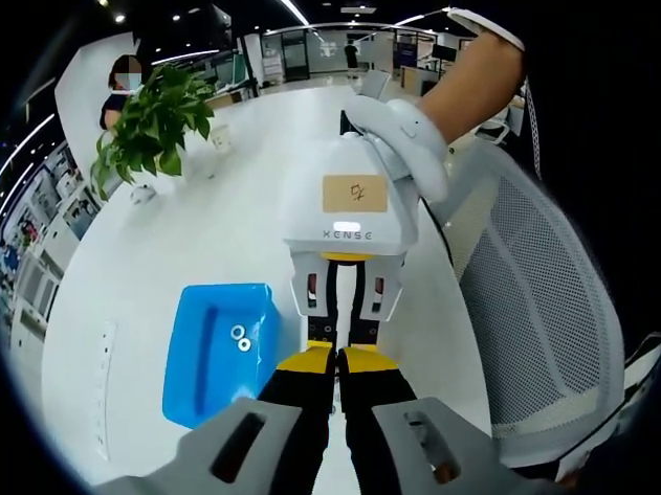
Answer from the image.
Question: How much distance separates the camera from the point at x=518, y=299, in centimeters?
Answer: Roughly 21.0 centimeters from the viewpoint.

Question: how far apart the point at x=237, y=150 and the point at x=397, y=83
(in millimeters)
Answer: Looks like 5425 millimeters.

